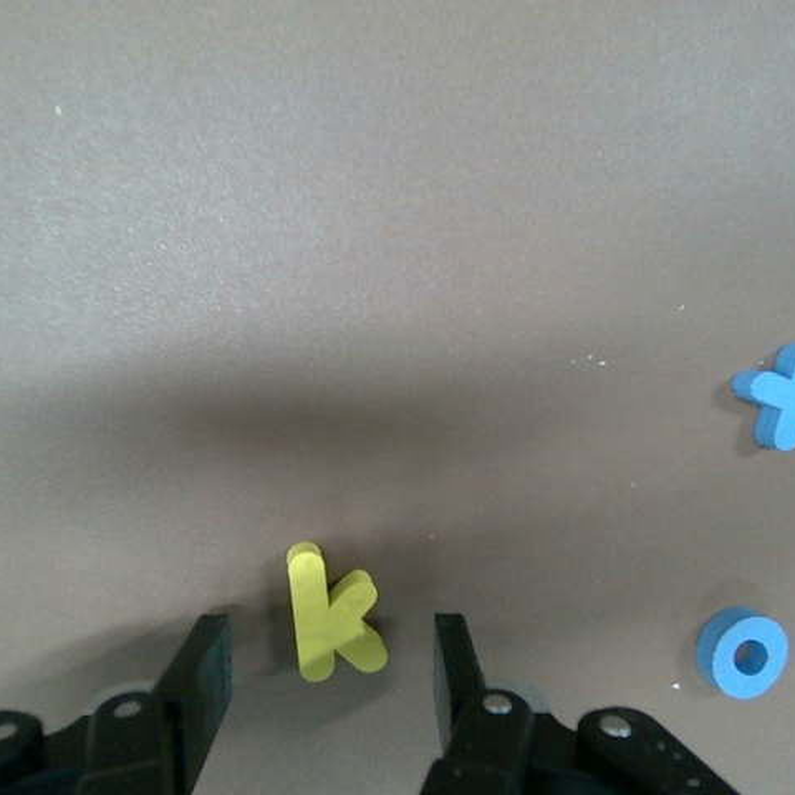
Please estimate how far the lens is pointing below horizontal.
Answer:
75°
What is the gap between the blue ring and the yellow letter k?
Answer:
92 mm
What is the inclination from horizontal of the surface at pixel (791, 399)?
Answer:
4°
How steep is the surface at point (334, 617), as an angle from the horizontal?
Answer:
3°
